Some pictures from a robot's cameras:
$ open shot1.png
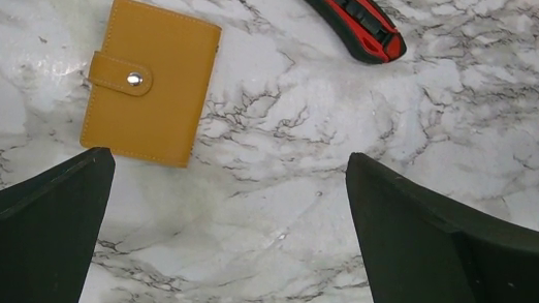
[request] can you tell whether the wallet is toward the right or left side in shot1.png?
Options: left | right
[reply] left
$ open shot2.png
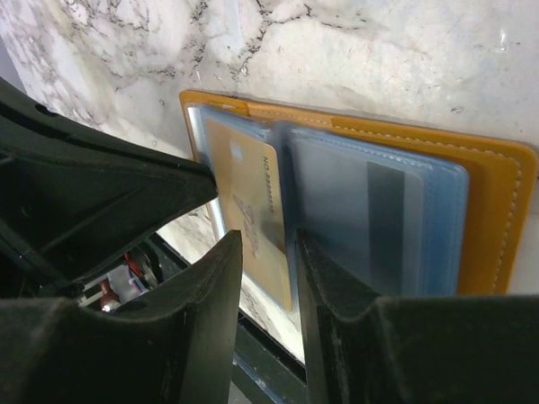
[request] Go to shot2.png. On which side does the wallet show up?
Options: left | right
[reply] right
